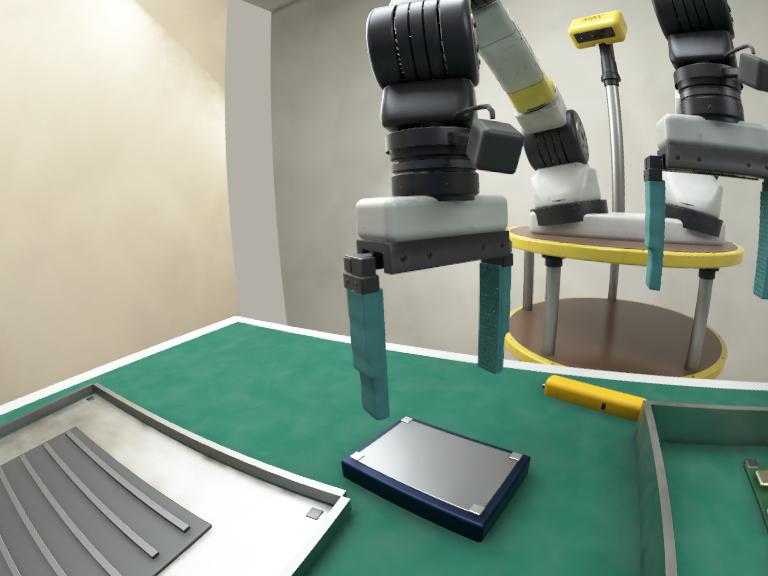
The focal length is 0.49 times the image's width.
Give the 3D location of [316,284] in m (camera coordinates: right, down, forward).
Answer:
(-0.418, -0.022, 2.327)

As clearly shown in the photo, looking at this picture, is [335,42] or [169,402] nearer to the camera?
[169,402]

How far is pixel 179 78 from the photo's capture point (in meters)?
1.057

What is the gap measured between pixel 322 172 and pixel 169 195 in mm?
1132

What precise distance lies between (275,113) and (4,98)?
1785 millimetres

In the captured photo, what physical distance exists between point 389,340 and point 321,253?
65.8cm

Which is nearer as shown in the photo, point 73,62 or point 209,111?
point 73,62

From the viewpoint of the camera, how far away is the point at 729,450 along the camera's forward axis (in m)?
0.260

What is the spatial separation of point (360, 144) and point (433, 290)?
2.890 ft

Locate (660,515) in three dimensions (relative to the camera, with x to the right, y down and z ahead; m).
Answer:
(0.191, 0.157, 0.179)

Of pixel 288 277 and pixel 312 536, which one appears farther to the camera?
pixel 288 277

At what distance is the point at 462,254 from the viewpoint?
261 millimetres

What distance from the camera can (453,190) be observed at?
0.783 feet

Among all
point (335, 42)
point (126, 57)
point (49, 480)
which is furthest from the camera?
point (335, 42)

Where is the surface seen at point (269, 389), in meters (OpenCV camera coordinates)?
(-0.161, 0.143, 0.505)

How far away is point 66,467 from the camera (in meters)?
0.277

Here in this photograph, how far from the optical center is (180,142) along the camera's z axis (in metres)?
1.116

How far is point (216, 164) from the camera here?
126.8cm

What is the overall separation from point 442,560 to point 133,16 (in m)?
1.527

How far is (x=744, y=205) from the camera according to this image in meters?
1.095

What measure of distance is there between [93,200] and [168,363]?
67.8cm

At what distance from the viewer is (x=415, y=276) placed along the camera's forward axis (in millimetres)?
1982

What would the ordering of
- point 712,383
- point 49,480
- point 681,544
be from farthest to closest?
point 712,383 → point 49,480 → point 681,544
